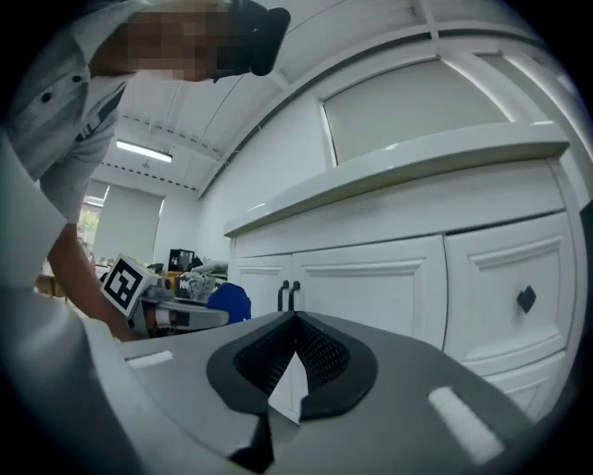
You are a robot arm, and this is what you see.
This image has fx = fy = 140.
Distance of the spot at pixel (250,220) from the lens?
Somewhere near 0.40 m.
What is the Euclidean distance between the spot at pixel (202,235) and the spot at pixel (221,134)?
Roughly 2.14 m.
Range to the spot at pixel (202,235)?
Approximately 2.86 m.
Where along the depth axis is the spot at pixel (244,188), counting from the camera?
Its depth is about 1.73 m.
